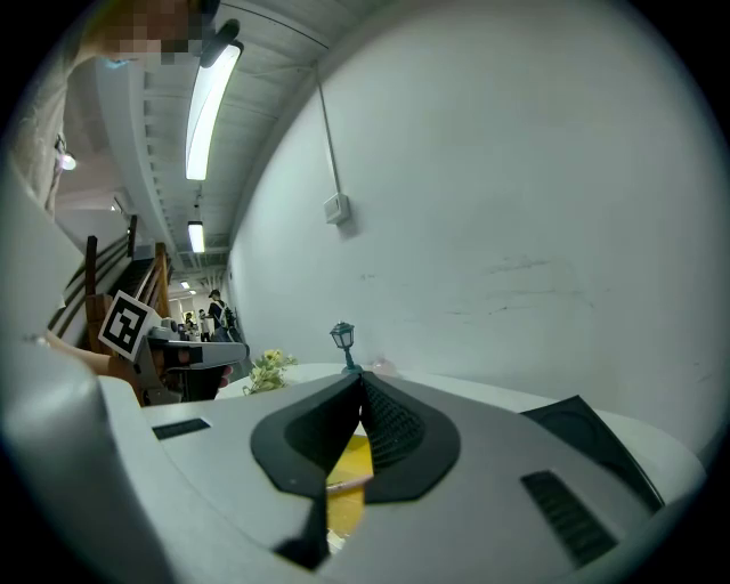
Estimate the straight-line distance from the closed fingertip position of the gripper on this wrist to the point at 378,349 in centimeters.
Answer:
49.9

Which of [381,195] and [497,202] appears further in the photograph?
[381,195]

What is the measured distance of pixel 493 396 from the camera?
0.942ft

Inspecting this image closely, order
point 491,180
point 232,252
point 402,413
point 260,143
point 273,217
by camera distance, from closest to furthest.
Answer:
point 402,413, point 491,180, point 273,217, point 260,143, point 232,252

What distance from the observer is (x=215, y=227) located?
7.850 feet

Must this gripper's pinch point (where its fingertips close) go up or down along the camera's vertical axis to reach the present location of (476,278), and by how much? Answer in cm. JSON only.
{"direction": "up", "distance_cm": 7.1}

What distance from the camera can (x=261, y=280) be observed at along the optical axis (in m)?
1.37

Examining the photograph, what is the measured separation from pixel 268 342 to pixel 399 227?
5.365 ft

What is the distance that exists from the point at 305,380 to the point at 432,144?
0.83 metres

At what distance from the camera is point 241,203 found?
73.36 inches

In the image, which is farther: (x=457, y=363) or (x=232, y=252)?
(x=232, y=252)

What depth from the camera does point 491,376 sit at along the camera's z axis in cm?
33.8

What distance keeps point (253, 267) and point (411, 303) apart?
1644 mm

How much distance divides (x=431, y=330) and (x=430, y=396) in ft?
1.29

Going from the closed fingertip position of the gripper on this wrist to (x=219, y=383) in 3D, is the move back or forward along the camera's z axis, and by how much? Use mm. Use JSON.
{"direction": "forward", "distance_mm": 73}

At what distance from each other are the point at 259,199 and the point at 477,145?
1.61m

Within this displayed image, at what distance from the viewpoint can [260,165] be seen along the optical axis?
1.26 m

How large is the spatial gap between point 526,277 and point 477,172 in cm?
25.5

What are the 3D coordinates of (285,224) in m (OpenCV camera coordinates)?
(-0.478, -0.374, 0.940)

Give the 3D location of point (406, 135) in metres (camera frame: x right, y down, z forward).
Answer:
(0.119, -0.442, 0.399)

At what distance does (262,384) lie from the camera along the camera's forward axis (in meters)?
0.44

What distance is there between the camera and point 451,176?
13.76 inches

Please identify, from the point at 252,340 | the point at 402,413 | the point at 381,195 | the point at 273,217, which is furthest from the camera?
the point at 252,340

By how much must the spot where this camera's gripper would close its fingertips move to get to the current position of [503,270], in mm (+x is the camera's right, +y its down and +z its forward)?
(300, -87, 203)

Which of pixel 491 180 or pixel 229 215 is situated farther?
pixel 229 215

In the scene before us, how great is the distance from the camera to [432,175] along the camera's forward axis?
378 millimetres

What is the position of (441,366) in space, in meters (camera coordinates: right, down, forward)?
(0.209, 0.220, 0.426)
